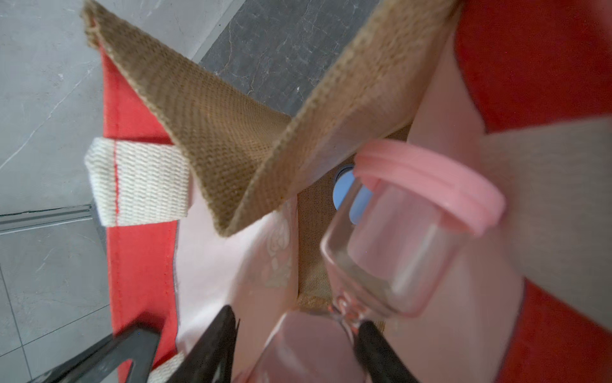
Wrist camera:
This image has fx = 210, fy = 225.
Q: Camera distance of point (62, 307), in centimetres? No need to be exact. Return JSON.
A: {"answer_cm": 58}
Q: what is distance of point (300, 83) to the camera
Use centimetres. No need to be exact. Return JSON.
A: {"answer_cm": 30}
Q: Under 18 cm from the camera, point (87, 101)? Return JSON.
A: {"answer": false}
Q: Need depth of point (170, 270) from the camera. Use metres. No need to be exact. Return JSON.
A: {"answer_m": 0.13}
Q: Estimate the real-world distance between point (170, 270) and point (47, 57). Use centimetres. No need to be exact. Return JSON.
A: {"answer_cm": 38}
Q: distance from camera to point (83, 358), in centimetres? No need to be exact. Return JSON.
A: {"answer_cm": 11}
